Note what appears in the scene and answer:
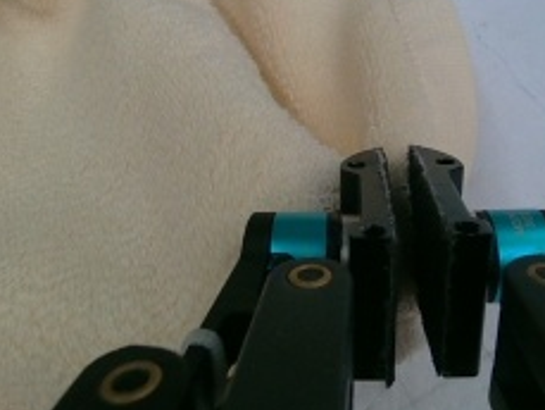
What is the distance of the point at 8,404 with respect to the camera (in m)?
0.120

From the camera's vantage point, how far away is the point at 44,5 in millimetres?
191

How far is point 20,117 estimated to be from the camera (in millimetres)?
175

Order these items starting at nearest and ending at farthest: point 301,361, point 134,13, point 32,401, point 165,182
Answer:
point 301,361
point 32,401
point 165,182
point 134,13

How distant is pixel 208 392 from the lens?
0.217 feet

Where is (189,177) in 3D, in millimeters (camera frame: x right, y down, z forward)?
(-22, -8, 142)

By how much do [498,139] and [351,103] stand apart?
4.9cm

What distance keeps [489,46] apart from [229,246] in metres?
0.113

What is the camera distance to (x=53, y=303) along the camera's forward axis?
132 millimetres

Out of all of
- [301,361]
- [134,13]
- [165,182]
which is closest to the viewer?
[301,361]

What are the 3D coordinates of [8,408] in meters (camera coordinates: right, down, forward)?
(-0.055, 0.043, 0.120)

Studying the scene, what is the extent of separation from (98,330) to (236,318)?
0.062 m

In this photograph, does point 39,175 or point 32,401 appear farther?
point 39,175

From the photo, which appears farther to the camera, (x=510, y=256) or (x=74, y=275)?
(x=74, y=275)

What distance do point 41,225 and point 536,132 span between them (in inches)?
5.86

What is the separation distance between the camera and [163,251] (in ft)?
0.449

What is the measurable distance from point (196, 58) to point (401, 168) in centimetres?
7.0

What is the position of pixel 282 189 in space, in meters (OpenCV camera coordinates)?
(0.003, -0.004, 0.131)

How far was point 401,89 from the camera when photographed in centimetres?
14.2

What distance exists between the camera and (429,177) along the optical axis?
0.093m

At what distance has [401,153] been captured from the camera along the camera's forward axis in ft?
0.437

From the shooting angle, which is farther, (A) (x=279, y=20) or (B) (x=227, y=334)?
(A) (x=279, y=20)
